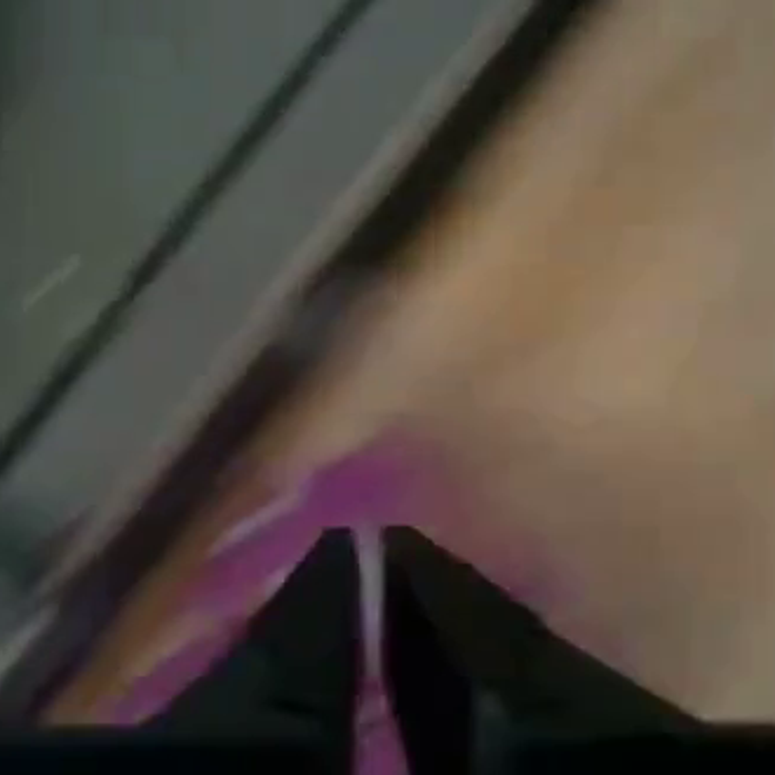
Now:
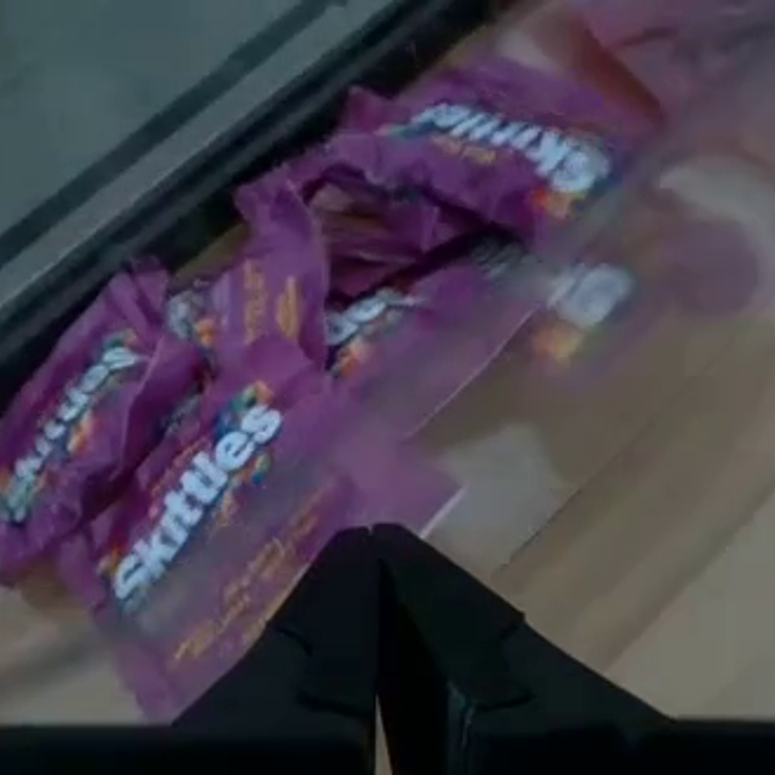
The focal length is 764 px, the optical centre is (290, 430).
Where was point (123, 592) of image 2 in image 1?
hidden
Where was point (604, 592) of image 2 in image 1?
[752, 620]
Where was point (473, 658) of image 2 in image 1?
on the gripper
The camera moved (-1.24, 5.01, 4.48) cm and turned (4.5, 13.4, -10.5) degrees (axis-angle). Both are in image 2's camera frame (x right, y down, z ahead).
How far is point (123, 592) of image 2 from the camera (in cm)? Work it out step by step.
Same point in image 1: hidden, so can't triangulate
Estimated depth ~ 20.0 cm
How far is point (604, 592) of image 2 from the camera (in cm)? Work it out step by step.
Same point in image 1: (752, 620)
Lens distortion: small
Corrected for the turn = (752, 620) rotated by (-4.5, -13.4, 10.5) degrees = (501, 723)
Parallax in y = 723 - 592 = 131 px
Pixels from centre = 723 - 430 = 293 px
Depth = (focal length * move down - pixels from centre * move ahead) / parallax = (764 * 5.01 - 293 * 4.48) / 131 = (3827.64 - 1312.64) / 131 = 2515 / 131 = 19.2 cm
